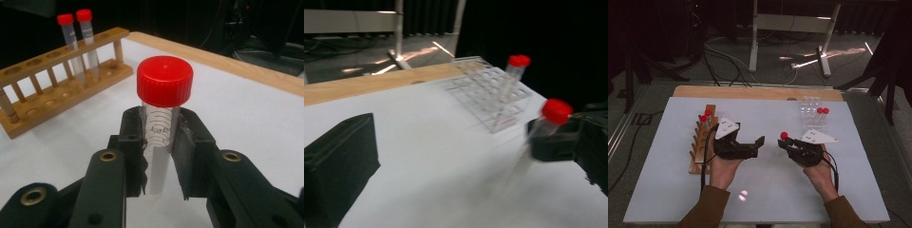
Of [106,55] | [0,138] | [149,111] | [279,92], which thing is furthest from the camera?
[106,55]

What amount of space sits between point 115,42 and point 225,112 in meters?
0.22

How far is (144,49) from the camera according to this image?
50.0 centimetres

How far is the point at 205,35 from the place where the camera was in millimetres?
1483

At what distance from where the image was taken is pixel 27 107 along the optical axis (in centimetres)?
31.3

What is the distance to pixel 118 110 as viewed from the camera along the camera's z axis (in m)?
0.33

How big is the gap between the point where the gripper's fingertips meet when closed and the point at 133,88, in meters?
0.26

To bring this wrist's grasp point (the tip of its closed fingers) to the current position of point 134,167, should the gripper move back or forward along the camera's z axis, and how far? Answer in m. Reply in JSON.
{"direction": "back", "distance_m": 0.039}

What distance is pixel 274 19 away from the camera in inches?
60.24

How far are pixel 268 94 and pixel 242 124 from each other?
0.295 ft

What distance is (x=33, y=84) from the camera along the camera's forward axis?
12.82 inches

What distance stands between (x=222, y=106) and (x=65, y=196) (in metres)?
0.30

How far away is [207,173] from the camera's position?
0.250 ft

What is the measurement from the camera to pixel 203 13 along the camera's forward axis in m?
1.40

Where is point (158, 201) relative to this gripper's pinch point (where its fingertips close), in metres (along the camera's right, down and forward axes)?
(0.005, 0.083, 0.098)

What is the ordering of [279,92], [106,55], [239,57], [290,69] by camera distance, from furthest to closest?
[239,57] > [290,69] > [106,55] > [279,92]

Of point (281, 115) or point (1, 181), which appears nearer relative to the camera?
point (1, 181)

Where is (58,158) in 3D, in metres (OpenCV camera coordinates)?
(-0.120, 0.056, 0.255)

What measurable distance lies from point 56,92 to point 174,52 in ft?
1.00

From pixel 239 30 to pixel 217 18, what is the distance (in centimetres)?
43.3

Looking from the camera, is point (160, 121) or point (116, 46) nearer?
point (160, 121)

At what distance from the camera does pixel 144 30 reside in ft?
5.06

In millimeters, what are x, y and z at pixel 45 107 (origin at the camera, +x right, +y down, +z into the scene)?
(-168, -10, 312)

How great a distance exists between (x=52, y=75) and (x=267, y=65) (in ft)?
5.62

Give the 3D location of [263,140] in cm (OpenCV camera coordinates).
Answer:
(13.9, 3.4, 26.8)

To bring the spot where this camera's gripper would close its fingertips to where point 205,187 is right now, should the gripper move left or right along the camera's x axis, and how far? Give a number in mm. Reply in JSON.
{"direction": "right", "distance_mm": 19}

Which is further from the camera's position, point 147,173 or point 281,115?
point 281,115
